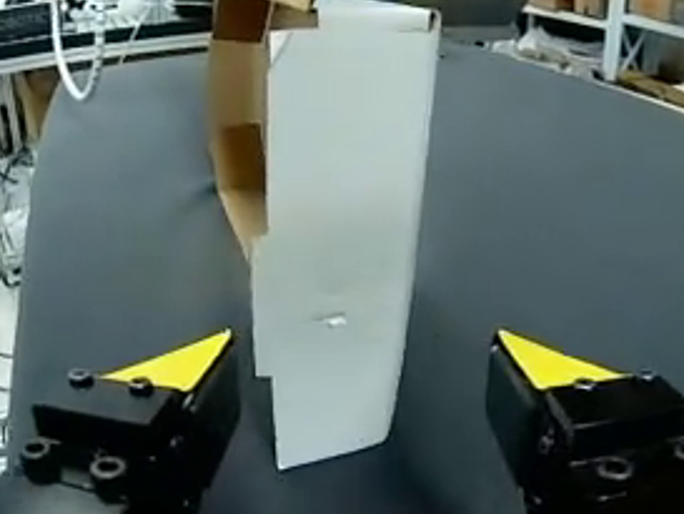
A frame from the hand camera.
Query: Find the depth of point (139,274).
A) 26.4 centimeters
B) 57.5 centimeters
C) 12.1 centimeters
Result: A)
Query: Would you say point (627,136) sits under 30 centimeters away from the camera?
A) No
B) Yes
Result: A)
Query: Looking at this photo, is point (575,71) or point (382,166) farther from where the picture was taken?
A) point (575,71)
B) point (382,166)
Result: A)
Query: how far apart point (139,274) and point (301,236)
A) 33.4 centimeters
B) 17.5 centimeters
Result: B)
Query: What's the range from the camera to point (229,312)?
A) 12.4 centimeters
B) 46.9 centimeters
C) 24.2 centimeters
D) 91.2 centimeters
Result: C)
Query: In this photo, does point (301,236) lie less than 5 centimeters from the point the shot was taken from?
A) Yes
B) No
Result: B)
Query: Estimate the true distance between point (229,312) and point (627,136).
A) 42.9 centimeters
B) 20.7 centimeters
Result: A)
